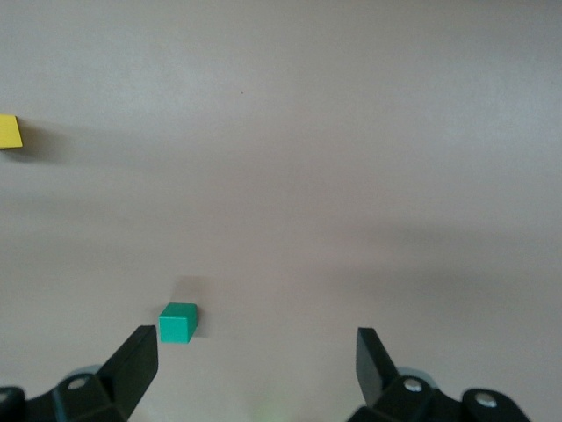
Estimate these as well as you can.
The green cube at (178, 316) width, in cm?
It's about 6.1 cm across.
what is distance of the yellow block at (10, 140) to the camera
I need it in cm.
53.3 cm from the camera.
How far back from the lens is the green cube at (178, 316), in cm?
56.7 cm from the camera.
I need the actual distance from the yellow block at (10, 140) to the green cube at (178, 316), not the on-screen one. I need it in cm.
That's roughly 38.8 cm.
